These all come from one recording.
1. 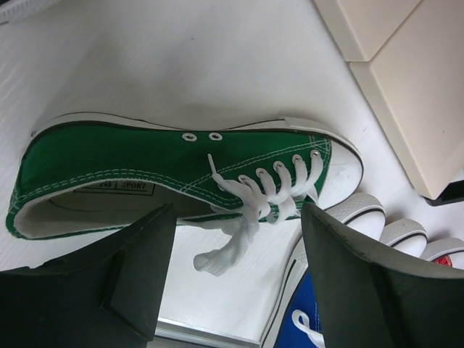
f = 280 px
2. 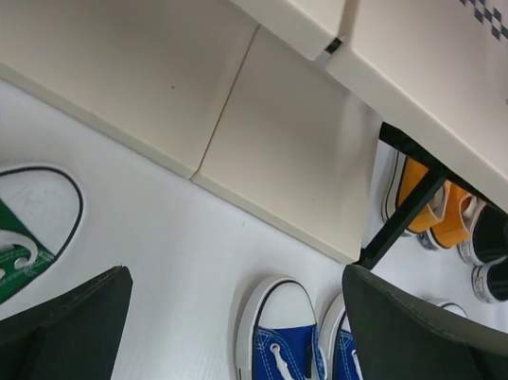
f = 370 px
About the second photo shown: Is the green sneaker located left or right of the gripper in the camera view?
left
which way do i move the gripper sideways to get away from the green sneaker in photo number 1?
right
